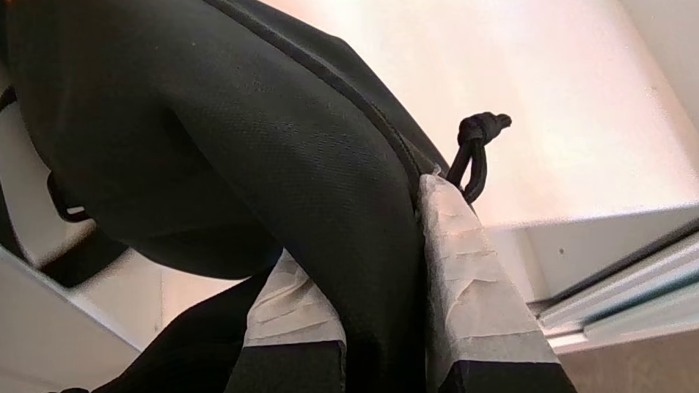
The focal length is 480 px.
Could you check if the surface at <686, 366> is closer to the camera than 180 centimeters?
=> Yes.
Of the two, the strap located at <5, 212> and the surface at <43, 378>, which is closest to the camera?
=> strap located at <5, 212>
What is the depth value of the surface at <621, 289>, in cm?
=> 80.3
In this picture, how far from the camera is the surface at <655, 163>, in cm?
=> 63.2
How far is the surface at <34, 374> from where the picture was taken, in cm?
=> 38.1
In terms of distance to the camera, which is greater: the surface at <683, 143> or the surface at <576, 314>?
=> surface at <576, 314>
